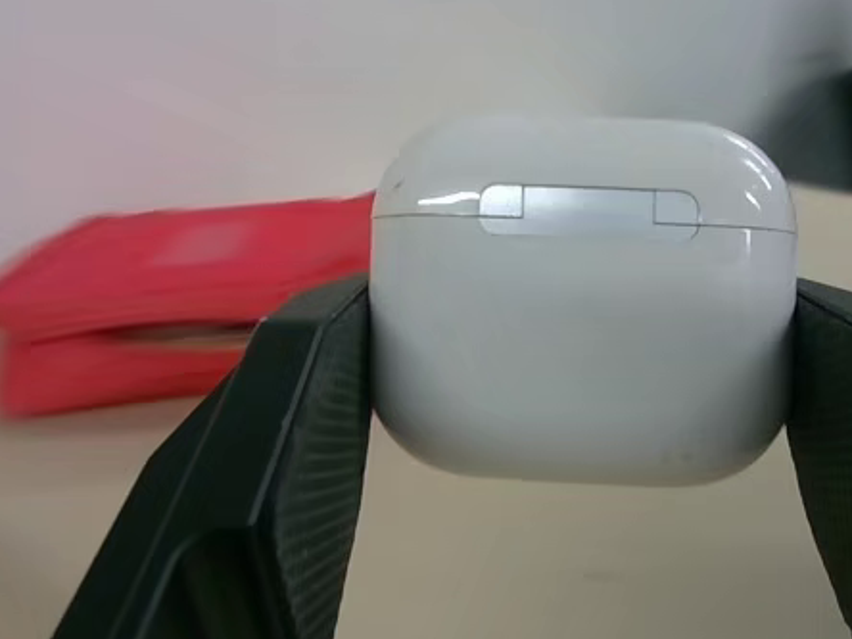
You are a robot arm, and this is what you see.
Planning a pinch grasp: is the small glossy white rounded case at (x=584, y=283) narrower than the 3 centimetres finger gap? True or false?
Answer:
false
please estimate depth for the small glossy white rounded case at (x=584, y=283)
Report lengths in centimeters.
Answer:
8.7 centimetres
